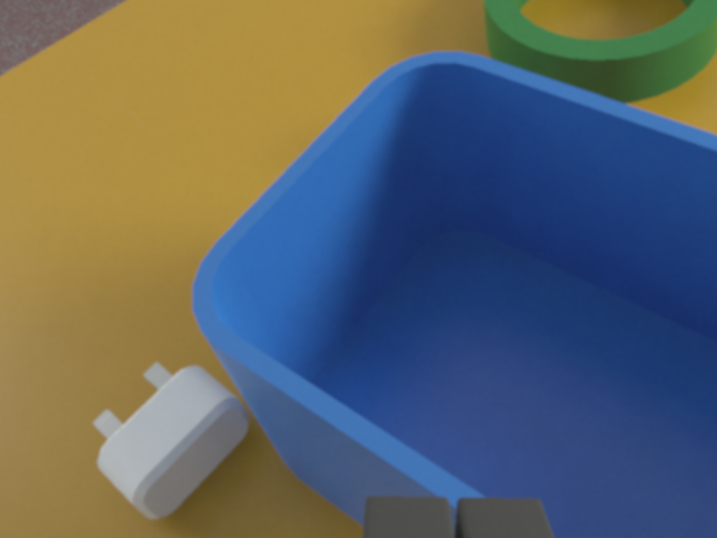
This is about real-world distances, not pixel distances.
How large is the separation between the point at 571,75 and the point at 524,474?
161 millimetres

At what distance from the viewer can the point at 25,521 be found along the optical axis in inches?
10.58

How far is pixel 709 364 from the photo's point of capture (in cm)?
25.5

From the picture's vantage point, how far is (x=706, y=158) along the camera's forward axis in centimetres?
20.4

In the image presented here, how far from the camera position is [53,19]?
170.7 cm

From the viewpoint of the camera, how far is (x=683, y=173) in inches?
8.40

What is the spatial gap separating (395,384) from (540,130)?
0.10 meters

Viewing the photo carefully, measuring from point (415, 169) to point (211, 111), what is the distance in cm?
13.9

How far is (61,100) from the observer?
15.58 inches

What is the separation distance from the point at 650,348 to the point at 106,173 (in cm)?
23.7

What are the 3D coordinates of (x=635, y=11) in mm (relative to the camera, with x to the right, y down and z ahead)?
(123, -114, 359)

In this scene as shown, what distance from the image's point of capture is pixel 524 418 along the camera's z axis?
0.26 metres

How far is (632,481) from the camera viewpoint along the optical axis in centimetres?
23.9

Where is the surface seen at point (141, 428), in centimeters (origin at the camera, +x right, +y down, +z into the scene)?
(-6.7, 4.9, 25.2)
